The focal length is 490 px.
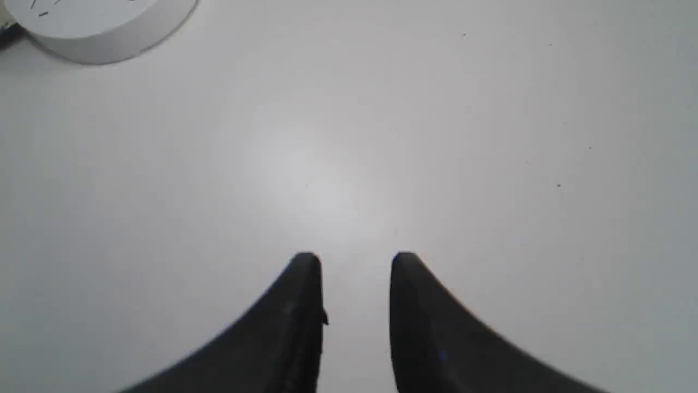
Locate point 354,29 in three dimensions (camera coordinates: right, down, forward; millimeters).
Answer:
(1, -105, 342)

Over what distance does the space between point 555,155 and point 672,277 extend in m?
0.09

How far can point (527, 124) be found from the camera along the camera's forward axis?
305 mm

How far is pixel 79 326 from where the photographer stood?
0.29 meters

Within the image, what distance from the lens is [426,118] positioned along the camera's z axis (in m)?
0.31

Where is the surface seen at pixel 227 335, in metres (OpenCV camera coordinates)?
(-0.020, 0.025, 0.078)

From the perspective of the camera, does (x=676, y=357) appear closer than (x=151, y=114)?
Yes

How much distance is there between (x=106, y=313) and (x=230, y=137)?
13.0cm

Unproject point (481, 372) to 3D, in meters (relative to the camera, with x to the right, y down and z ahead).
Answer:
(0.017, 0.026, 0.065)

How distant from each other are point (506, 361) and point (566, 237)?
0.770 ft

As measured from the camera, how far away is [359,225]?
11.62 inches

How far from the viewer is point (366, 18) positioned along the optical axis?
1.129 ft

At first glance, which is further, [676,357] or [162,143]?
[162,143]

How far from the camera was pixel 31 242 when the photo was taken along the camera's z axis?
31.3 centimetres

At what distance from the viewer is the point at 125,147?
33.0cm

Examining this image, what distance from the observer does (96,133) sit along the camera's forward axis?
13.21 inches

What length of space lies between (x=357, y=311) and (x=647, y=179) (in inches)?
7.30

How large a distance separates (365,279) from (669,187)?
184 mm

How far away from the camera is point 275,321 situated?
82mm

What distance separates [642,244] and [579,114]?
8.5cm

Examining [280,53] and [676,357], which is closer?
[676,357]
